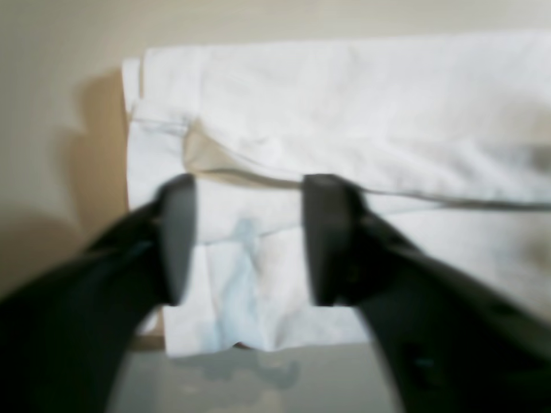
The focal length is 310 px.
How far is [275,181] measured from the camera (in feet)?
0.627

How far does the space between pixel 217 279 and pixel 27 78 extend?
0.573 ft

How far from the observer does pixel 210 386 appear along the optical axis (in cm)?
19.8

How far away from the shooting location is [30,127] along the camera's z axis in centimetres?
18.7

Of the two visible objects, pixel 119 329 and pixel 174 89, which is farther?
pixel 174 89

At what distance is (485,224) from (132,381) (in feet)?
0.804

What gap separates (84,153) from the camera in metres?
0.191

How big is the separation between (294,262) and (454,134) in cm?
12.6

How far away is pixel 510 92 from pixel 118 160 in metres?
0.247

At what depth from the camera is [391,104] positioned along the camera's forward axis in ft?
0.647

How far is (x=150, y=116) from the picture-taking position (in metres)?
0.179

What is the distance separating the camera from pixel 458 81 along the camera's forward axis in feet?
0.650

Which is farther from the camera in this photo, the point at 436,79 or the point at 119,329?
the point at 436,79

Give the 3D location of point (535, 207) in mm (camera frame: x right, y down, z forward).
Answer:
(160, 1, 201)

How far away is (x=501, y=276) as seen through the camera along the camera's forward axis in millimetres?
201

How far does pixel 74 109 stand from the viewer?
7.46 inches

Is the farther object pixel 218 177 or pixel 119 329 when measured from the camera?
pixel 218 177

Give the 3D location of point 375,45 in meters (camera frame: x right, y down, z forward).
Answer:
(0.061, -0.099, 0.196)

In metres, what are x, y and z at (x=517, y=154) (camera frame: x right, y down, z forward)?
(0.144, -0.031, 0.194)

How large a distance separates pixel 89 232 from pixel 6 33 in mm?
135

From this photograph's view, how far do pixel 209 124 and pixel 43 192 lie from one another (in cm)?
11.6
